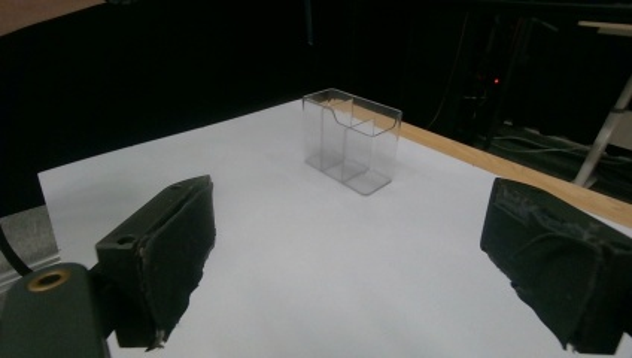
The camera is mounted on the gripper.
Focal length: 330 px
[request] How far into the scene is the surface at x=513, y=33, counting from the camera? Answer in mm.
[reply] 1819 millimeters
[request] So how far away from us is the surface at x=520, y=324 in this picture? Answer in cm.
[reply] 26.9 centimeters
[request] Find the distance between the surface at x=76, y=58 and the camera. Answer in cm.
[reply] 96.6 centimeters
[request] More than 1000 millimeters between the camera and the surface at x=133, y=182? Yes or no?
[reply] no
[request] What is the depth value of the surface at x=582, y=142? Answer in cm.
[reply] 187.9 centimeters
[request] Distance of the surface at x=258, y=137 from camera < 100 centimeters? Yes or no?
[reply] yes
